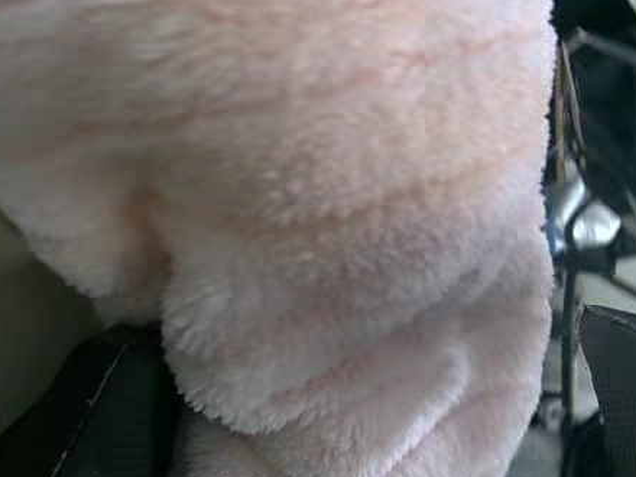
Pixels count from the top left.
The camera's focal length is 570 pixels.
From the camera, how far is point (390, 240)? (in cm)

It's roughly 6.2 centimetres from the lens.

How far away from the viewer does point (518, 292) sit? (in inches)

Its depth is about 3.3 inches.

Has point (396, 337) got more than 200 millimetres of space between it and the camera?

Nope

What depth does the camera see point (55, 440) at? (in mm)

62 millimetres.

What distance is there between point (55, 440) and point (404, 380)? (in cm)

About 4.2 centimetres, straight-line.

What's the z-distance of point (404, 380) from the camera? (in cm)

7.4 centimetres, roughly.

